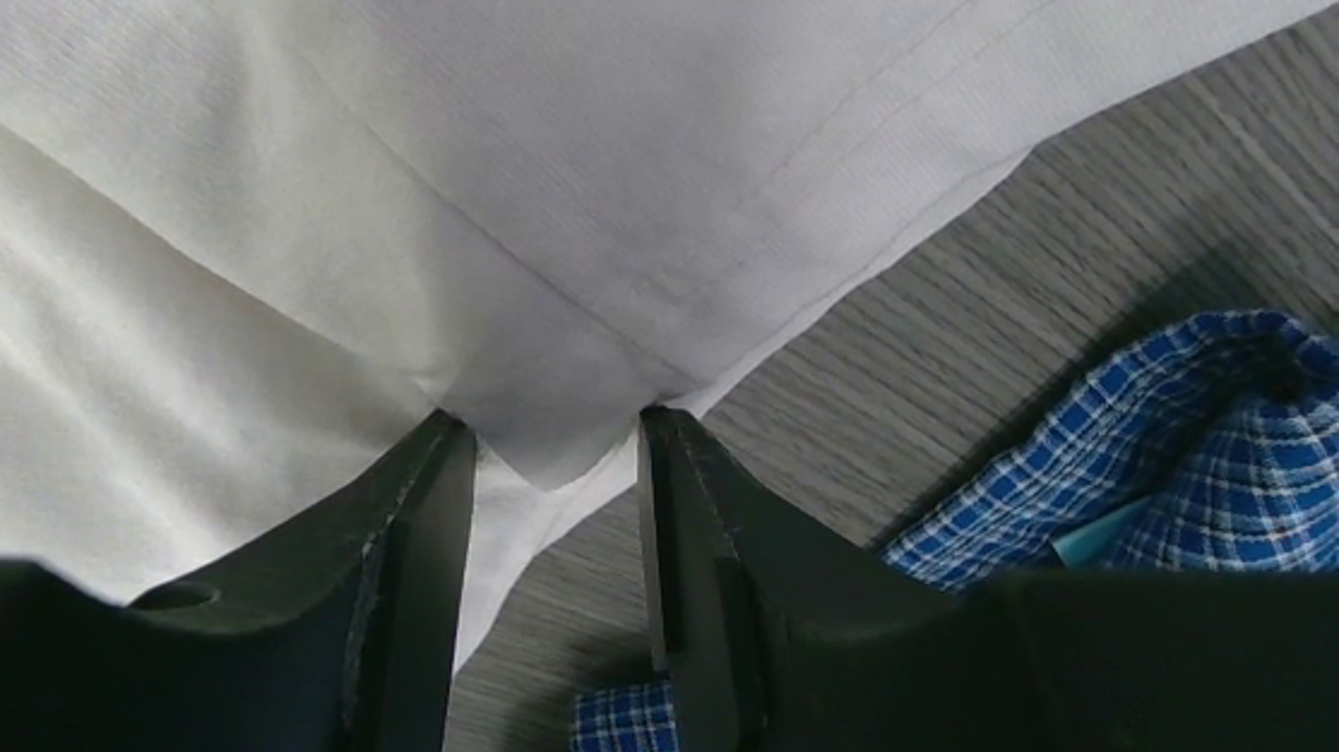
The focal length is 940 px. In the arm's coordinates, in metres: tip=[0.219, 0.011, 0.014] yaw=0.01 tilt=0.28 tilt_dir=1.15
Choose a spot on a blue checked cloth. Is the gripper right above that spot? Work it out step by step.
Blue checked cloth: at (1191, 385)
Spot straight below the gripper: (555, 424)
Gap right in the picture ≈ 0.106 m
Gap up in the picture ≈ 0.002 m
Picture right, in the arm's axes = (cos(yaw), sin(yaw)) = (cos(0.01), sin(0.01)) = (1.000, 0.010)
Picture up, in the arm's axes = (-sin(yaw), cos(yaw)) = (-0.010, 1.000)
Move = gap right * picture right + gap up * picture up = 0.106 * (1.000, 0.010) + 0.002 * (-0.010, 1.000) = (0.106, 0.003) m
Target = tip + move = (0.219, 0.011) + (0.106, 0.003) = (0.325, 0.014) m
Length of the move = sqrt(0.106^2 + 0.003^2) = 0.106 m
Lined up (within 0.02 m)? 0.106 >= 0.02, so no
